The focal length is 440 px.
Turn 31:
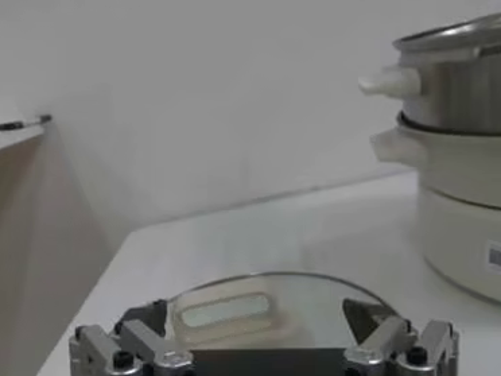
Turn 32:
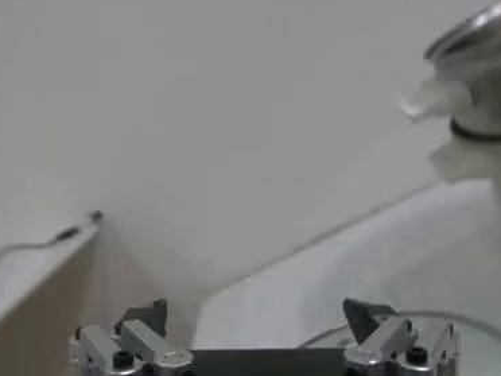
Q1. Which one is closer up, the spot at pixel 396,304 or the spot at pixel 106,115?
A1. spot at pixel 396,304

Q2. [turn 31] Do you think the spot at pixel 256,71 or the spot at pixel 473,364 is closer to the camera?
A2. spot at pixel 473,364

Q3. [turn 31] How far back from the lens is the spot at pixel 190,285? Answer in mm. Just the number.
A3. 516

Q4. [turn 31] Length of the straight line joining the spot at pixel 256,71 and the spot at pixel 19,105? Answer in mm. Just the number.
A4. 389

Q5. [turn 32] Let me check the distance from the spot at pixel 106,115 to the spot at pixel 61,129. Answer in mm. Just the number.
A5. 81

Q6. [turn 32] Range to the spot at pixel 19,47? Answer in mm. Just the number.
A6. 678

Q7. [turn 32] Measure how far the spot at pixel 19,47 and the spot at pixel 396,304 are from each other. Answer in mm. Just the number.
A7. 651

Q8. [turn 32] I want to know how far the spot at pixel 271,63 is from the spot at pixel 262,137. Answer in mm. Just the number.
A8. 109

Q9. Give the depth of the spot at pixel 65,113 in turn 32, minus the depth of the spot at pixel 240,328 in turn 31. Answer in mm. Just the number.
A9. 344

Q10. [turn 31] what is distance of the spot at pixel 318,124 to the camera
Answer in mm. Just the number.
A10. 717

